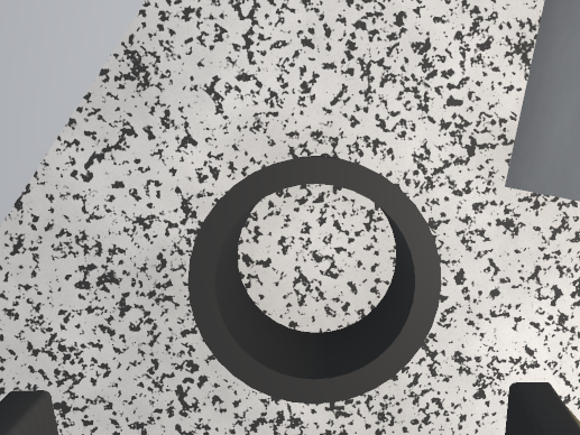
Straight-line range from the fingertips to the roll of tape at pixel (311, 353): 12.3 centimeters.
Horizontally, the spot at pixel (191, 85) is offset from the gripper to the left.
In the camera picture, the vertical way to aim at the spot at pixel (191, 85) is up.
